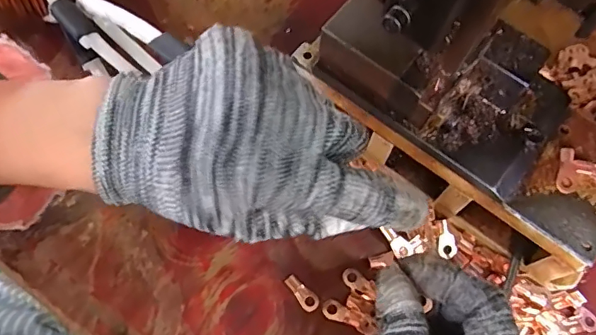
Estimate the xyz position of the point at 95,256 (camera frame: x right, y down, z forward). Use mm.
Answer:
(-131, 58, 320)

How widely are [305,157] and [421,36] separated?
0.263 feet

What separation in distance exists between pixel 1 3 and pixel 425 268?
1.040 ft

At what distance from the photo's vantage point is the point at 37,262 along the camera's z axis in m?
0.32

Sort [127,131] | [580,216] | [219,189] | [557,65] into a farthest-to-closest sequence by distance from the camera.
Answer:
[557,65]
[580,216]
[127,131]
[219,189]

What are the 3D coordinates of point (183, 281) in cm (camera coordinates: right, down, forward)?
(-7.3, 7.3, 31.7)

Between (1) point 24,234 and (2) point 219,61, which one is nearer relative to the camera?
(2) point 219,61

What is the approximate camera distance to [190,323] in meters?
0.31

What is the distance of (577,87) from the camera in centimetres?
35.8

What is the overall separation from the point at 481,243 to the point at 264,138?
209 millimetres

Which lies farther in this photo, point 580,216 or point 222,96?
point 580,216

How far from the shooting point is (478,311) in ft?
0.72

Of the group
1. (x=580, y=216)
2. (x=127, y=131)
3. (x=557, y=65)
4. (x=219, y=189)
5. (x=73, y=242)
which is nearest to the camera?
(x=219, y=189)

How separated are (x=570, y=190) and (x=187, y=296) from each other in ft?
0.78

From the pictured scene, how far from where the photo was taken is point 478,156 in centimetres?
27.9

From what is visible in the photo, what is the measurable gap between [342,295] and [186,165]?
167 mm

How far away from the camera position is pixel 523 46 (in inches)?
10.54

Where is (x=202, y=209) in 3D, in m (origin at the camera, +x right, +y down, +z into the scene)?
(-0.037, 0.017, 0.195)

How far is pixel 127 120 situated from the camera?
20.8 cm

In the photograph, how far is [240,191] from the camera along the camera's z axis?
182 millimetres

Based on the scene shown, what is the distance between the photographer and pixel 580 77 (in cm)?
36.2

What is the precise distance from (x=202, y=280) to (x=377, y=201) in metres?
0.17

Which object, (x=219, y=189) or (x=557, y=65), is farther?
(x=557, y=65)
